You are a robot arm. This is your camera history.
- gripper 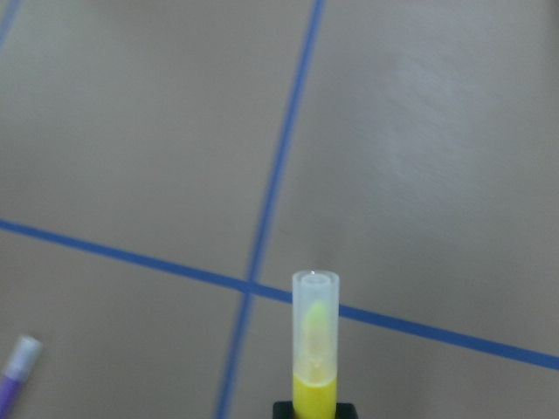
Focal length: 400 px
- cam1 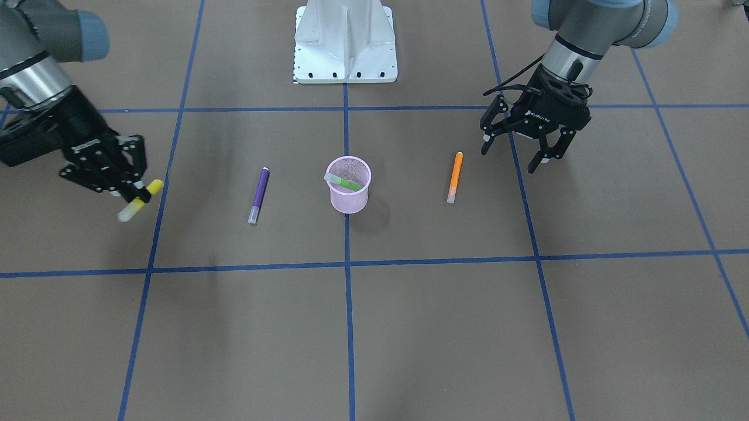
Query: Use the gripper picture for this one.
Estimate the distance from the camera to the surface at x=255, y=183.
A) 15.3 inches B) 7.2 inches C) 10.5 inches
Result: A) 15.3 inches
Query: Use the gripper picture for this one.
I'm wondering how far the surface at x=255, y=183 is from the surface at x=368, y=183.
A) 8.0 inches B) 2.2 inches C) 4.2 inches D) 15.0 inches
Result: C) 4.2 inches
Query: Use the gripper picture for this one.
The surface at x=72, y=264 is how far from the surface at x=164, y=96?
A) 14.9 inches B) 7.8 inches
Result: B) 7.8 inches
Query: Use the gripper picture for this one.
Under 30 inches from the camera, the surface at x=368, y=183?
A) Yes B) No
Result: A) Yes
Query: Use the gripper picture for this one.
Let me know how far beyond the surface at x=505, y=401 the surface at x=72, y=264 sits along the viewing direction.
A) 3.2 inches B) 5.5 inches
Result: A) 3.2 inches
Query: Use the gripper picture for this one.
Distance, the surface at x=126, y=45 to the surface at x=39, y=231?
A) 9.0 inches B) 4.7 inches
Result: A) 9.0 inches
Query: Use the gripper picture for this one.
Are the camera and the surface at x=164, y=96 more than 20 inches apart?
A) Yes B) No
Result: B) No
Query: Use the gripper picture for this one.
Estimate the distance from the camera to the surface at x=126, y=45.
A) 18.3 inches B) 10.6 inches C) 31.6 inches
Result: A) 18.3 inches
